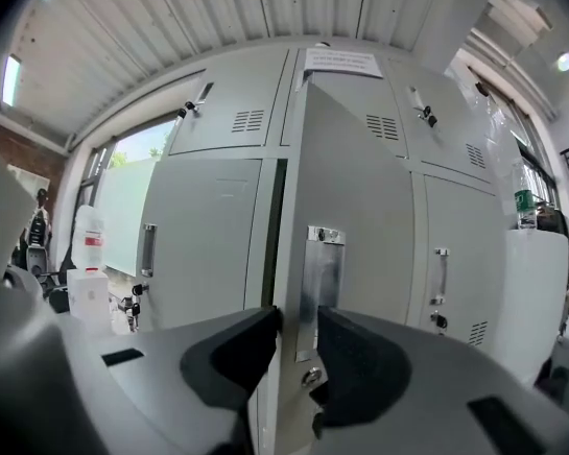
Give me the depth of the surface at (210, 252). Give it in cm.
27.1 cm

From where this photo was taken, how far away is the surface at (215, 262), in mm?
268 mm

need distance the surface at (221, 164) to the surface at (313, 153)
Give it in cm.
24.0 cm

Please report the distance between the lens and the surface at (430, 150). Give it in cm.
23.7 cm

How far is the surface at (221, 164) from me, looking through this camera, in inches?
11.6 in

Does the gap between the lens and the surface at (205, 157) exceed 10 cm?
yep

